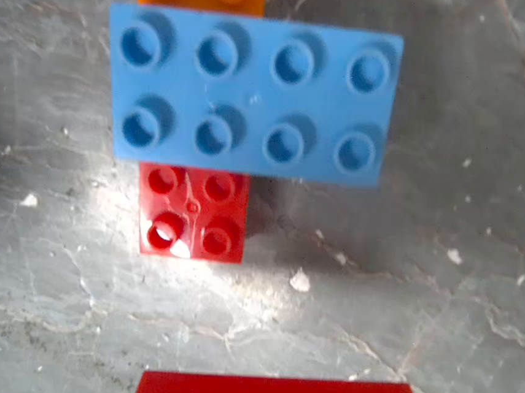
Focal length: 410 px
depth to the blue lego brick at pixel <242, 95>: 93mm.
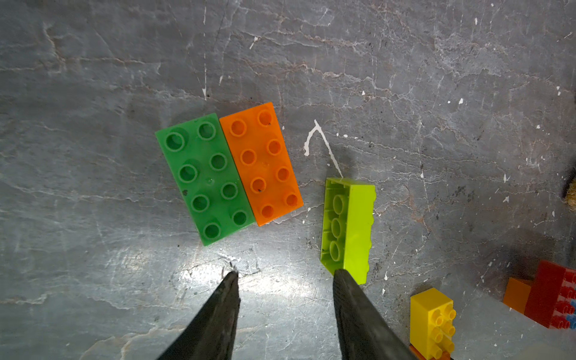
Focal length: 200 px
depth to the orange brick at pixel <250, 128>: 115mm.
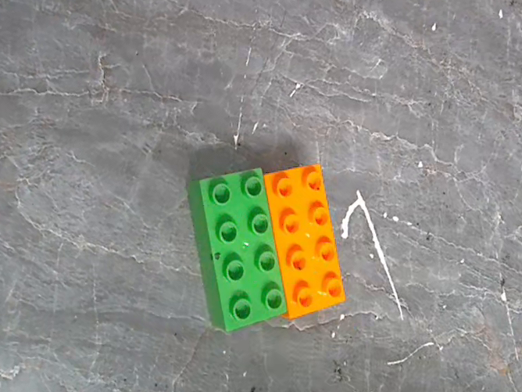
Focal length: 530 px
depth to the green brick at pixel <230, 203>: 236mm.
